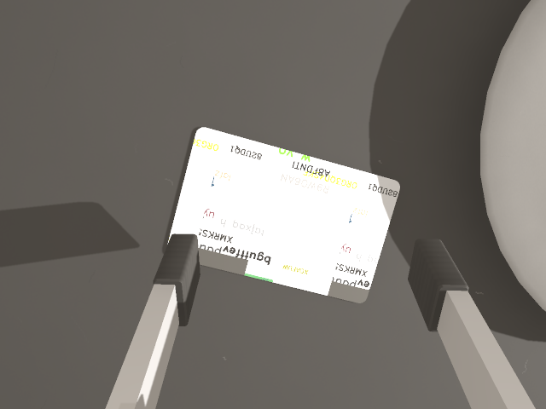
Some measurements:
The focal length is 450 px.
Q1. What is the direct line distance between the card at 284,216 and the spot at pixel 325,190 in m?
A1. Around 0.020 metres

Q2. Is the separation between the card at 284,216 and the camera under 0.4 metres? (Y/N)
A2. Y

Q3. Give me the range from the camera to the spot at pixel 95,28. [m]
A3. Around 0.169 metres

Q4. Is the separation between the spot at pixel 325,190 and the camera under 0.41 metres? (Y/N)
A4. Y

